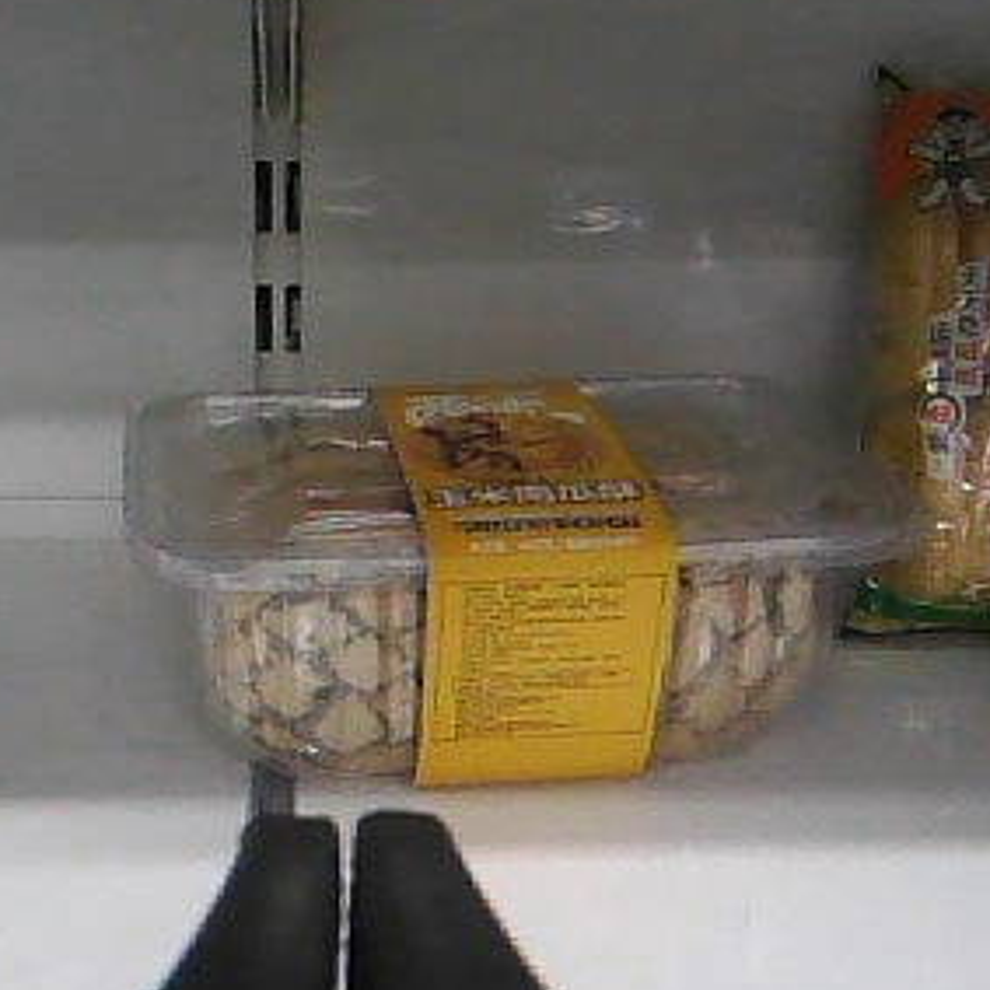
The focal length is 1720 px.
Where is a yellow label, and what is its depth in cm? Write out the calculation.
Location: (547, 529)
Opposite edges: (427, 590), (677, 564)
Size in the image = √((677 - 427)² + (590 - 564)²) = 251 px
Actual size ≈ 7.3 cm
Depth = focal length × actual size / size in the image = 1720 × 7.3 / 251 = 50.0 cm
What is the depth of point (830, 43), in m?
0.652
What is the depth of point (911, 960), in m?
0.463
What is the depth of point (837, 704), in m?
0.590
